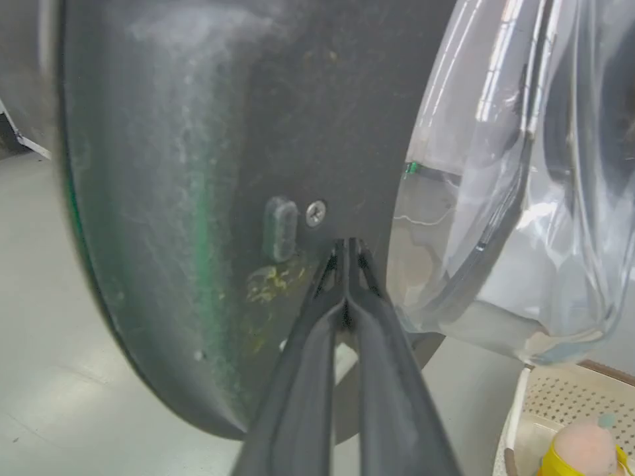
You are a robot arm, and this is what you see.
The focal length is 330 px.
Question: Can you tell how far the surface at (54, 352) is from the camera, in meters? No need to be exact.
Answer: about 0.70 m

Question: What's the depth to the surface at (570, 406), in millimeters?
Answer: about 444 mm

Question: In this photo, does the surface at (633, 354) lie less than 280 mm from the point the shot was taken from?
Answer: no

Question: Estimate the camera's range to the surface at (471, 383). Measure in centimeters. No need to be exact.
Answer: about 56 cm

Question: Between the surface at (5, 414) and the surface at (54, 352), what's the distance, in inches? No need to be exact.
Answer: about 5 in

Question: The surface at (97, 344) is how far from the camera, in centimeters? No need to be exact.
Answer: about 71 cm

